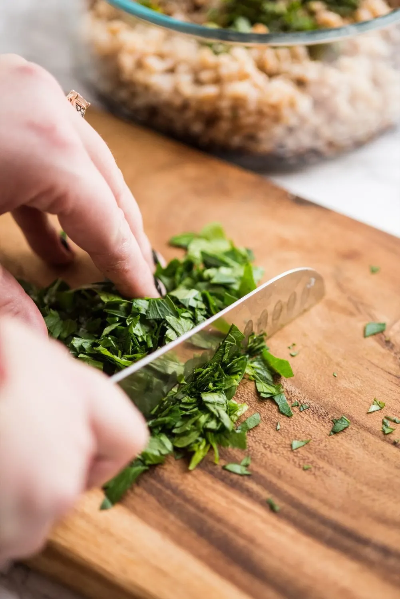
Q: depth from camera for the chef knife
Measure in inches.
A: From the viewpoint of this photo, the chef knife is 17.7 in away.
